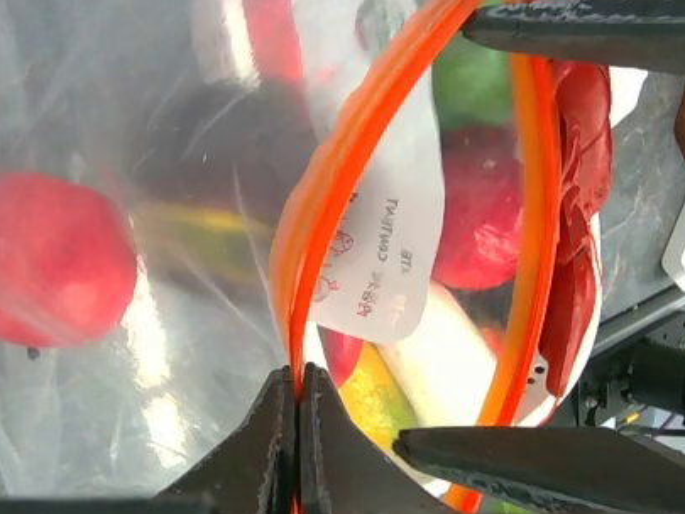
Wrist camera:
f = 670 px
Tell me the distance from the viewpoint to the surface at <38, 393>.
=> I'd say 0.327 metres.
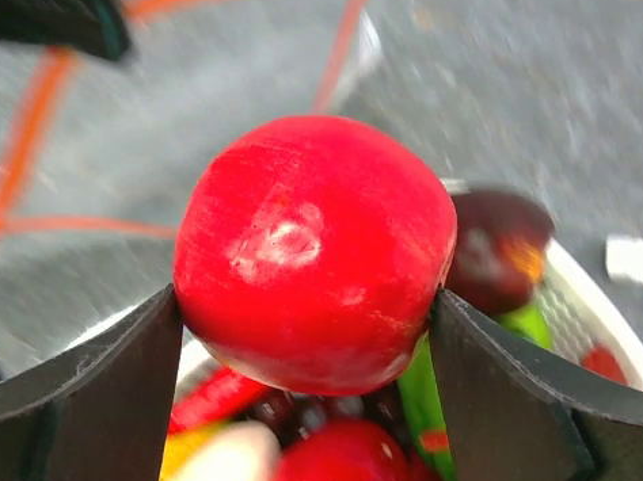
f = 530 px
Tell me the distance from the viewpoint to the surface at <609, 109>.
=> I'd say 0.454 metres.
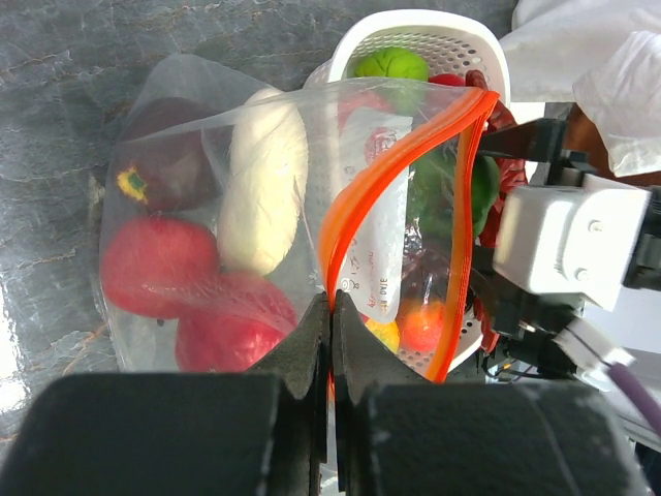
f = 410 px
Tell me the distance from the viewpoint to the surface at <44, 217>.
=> I'd say 0.276 metres.
